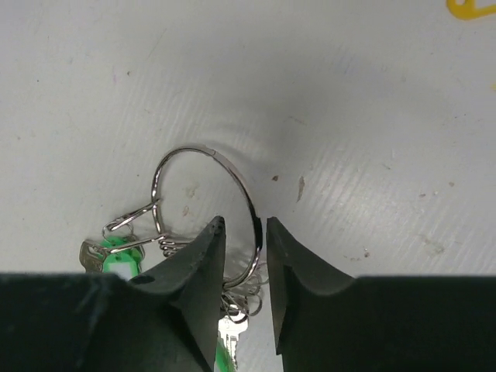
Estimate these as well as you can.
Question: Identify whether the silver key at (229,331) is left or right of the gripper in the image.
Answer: left

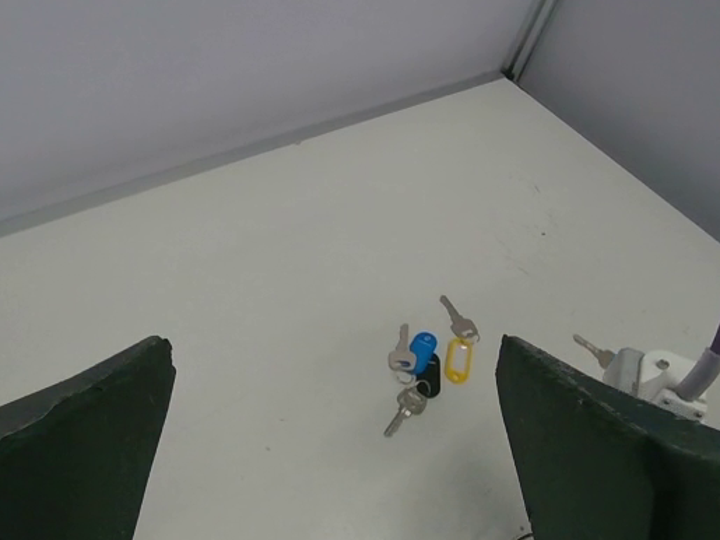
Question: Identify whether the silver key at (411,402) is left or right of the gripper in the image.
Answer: right

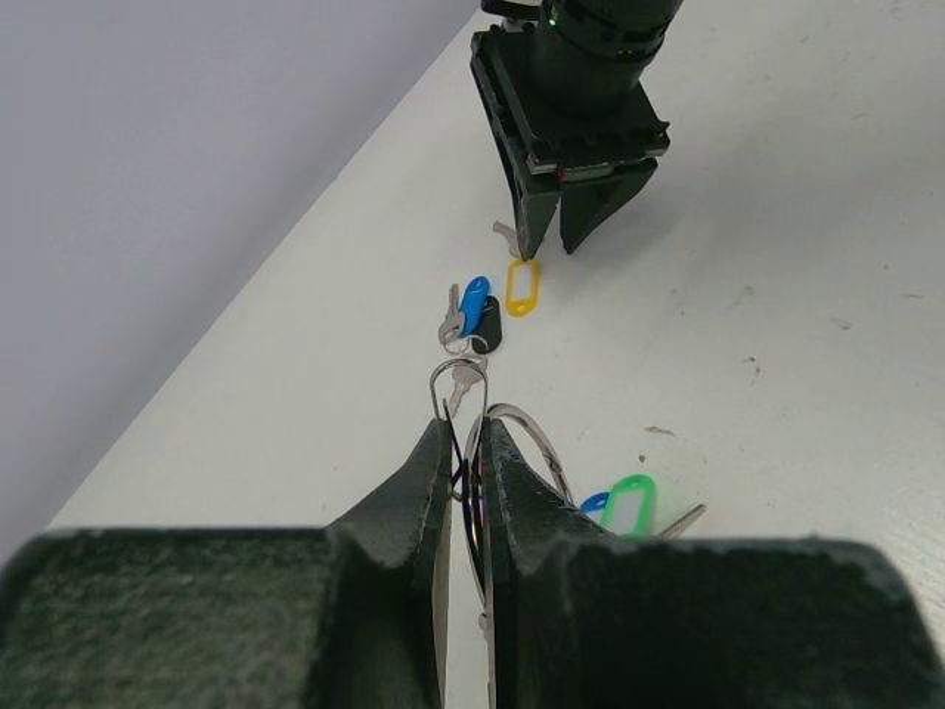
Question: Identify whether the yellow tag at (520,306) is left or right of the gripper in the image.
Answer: right

